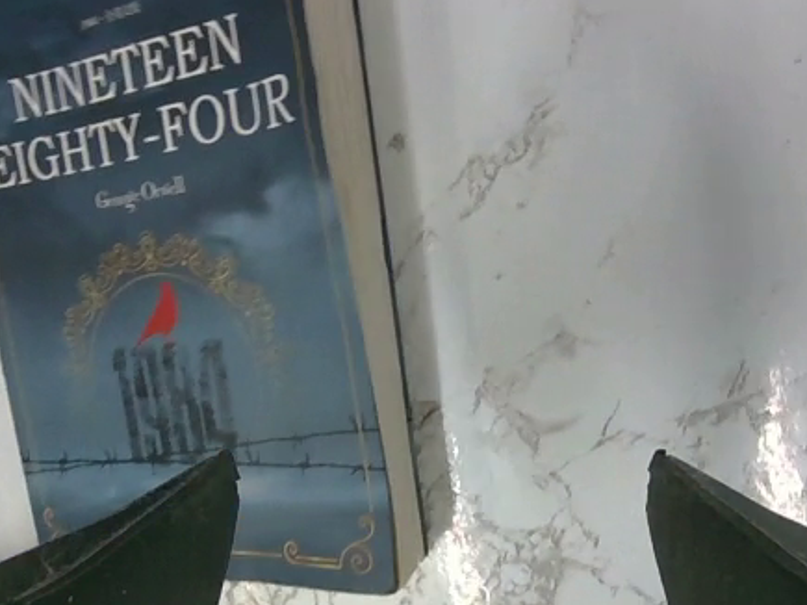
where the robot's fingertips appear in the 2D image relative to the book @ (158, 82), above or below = Below
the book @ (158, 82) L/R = Left
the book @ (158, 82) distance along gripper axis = 12.0cm
